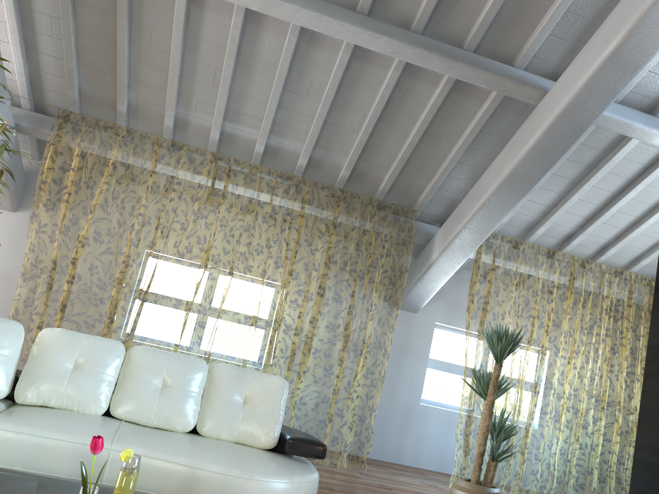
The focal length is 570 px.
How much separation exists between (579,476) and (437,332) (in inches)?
291

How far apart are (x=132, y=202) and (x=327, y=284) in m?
4.22

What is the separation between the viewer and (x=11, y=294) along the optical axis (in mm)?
5614

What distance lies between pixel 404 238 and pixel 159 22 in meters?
7.72

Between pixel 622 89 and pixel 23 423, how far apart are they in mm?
4066

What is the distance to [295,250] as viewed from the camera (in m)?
15.9

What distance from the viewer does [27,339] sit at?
9.99 meters

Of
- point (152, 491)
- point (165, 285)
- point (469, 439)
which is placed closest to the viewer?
point (152, 491)

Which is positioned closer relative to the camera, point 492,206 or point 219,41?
point 219,41

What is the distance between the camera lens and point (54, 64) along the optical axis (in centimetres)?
489

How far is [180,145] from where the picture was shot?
11412 mm

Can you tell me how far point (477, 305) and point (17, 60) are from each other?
30.5 feet

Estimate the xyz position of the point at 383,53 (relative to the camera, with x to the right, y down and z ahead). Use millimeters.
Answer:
(394, -1417, 4183)

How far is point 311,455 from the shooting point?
3.15m

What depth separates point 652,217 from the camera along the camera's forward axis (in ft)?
18.3

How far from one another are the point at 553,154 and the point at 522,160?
0.23 meters

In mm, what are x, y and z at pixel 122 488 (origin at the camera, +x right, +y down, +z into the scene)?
(-752, 878, 2074)

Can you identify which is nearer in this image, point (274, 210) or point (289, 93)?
point (289, 93)

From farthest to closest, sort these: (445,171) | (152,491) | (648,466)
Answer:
(445,171), (648,466), (152,491)

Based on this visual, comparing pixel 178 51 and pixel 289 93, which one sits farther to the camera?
pixel 289 93

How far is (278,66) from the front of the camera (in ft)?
15.3

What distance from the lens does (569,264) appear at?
12.3 metres

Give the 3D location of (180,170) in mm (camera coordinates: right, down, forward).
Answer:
(-2906, -1500, 11132)
